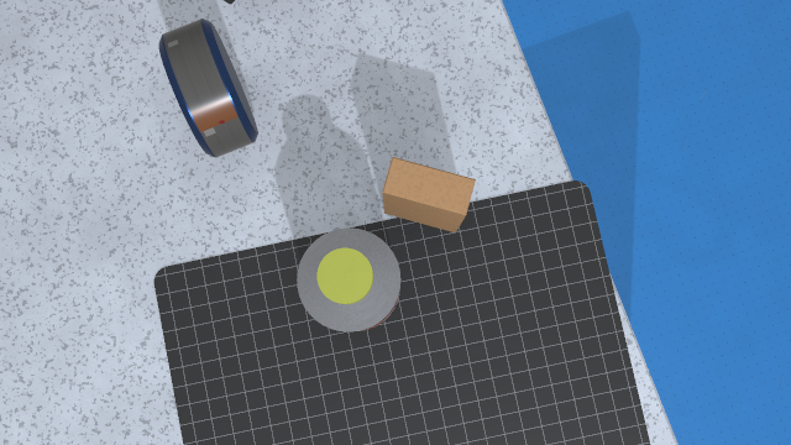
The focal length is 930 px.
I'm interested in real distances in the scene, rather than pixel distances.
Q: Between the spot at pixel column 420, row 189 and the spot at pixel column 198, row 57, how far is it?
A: 15.8 centimetres
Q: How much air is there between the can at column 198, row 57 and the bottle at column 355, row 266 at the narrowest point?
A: 8.2 centimetres
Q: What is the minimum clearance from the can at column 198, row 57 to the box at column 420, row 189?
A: 9.1 centimetres
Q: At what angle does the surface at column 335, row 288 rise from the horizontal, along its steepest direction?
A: 0 deg
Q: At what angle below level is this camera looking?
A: 84 deg
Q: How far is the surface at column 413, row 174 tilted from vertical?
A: 90 deg
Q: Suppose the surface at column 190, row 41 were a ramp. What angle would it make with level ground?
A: 29 deg
